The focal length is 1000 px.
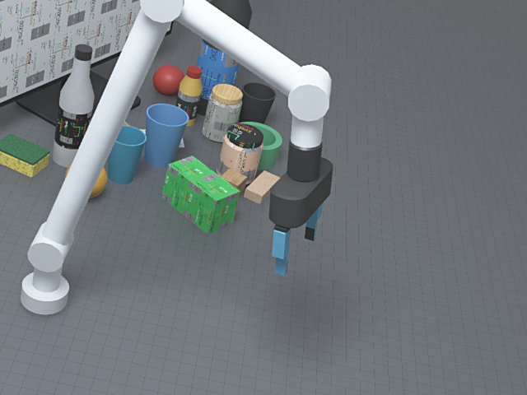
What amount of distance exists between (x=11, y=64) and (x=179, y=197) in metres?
0.38

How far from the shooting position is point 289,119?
2.16 metres

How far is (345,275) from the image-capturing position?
68.87 inches

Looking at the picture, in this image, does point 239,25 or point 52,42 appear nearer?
point 239,25

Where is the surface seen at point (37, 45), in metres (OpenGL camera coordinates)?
(-0.410, 0.275, -1.804)

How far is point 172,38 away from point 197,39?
63 millimetres

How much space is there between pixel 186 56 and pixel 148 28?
3.506ft

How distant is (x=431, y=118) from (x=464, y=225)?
1.402 ft

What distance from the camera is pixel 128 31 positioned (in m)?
2.04

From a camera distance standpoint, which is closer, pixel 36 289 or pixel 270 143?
pixel 36 289

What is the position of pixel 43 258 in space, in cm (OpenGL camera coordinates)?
(-31.9, -8.9, -144.0)

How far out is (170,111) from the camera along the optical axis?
74.62 inches

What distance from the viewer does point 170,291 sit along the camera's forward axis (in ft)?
5.27

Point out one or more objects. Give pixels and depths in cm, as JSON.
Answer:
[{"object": "bottle", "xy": [190, 93], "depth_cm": 199.8}]

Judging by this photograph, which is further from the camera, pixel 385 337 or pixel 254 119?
pixel 254 119

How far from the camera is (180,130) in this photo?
1.85 metres

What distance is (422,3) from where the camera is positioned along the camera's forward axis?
2911 millimetres

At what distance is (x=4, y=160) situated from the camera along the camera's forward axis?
177.7cm
